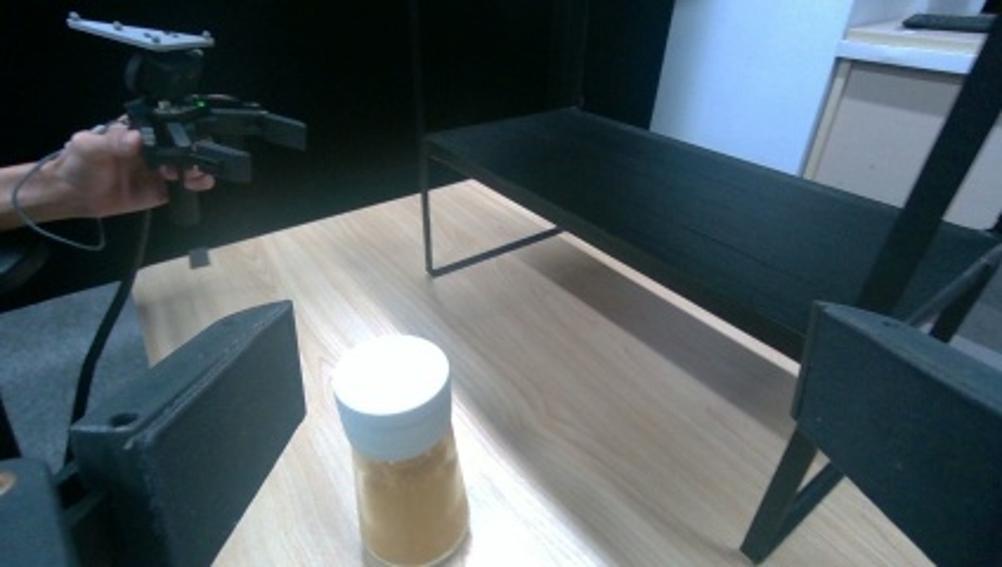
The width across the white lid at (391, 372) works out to 6.3 cm.
